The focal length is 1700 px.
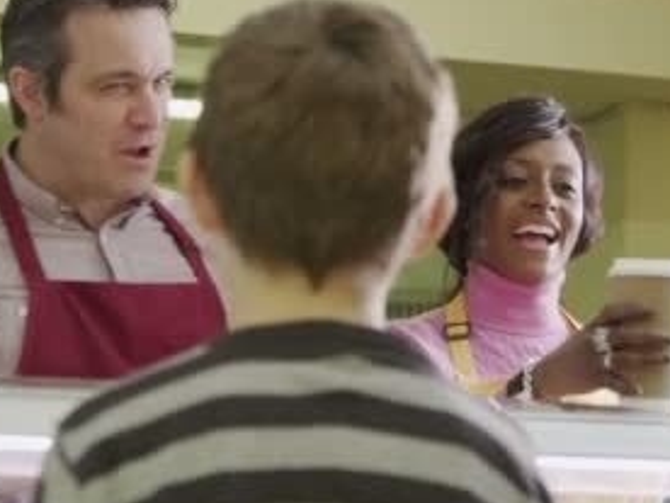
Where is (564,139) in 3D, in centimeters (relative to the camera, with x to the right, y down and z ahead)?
(36, -18, 266)

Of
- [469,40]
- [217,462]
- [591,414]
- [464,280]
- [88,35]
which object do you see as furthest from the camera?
[469,40]

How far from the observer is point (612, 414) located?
1.55 metres

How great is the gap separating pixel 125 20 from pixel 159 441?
1.36 meters

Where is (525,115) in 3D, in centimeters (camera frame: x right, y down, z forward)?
(30, -21, 265)

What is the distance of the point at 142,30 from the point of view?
7.56ft

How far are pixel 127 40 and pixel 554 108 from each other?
739 millimetres

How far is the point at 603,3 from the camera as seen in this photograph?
687 cm

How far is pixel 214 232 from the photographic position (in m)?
1.09

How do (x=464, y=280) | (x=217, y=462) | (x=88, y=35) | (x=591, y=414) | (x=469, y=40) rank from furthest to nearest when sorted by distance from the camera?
(x=469, y=40), (x=464, y=280), (x=88, y=35), (x=591, y=414), (x=217, y=462)

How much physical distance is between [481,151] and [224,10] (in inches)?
153

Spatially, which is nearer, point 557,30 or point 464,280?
point 464,280

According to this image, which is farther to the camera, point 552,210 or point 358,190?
point 552,210

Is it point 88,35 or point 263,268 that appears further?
point 88,35

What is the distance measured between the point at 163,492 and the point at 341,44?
0.29 meters

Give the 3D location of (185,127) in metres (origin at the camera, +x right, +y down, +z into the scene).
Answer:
(-0.75, -0.62, 8.65)

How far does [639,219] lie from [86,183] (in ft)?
17.7

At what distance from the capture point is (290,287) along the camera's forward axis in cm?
107

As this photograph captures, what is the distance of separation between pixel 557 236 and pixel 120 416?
1.67m

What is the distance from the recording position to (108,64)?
229 centimetres

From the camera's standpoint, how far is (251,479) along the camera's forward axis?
39.8 inches

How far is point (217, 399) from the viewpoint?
1.02 metres

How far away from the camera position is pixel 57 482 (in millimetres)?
1029
